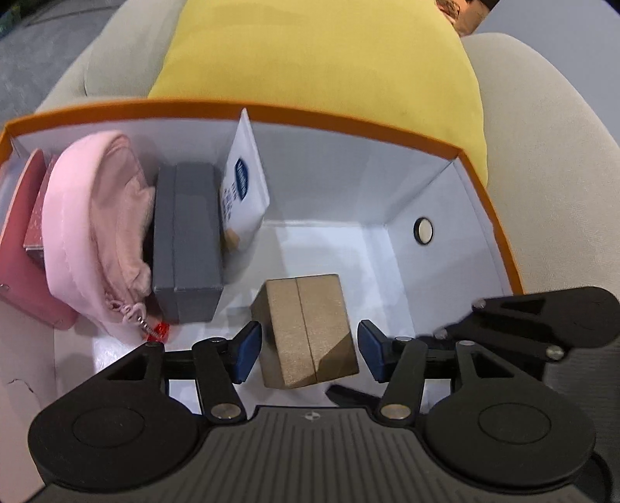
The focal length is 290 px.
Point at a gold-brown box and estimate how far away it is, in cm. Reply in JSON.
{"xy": [307, 329], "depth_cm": 13.0}
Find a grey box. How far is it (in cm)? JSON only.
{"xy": [188, 240], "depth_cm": 12.5}
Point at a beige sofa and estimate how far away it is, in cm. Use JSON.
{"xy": [543, 163], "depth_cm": 30.2}
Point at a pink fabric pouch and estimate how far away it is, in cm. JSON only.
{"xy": [97, 228], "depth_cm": 8.5}
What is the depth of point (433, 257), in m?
0.21
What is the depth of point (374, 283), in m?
0.24
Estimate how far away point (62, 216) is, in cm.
7.2
